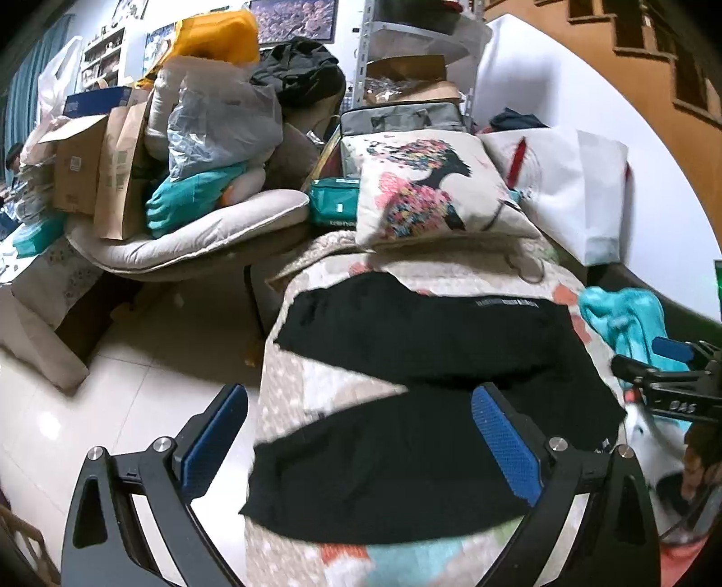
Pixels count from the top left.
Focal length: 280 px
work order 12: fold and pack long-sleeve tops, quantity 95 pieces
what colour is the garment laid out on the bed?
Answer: black
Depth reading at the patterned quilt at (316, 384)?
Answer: 330 mm
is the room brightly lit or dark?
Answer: bright
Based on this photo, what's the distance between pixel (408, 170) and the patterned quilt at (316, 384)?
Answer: 415 mm
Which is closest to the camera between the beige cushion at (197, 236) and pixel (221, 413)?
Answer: Pixel (221, 413)
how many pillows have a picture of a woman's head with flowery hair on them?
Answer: one
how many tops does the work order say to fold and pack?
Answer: 95 pieces
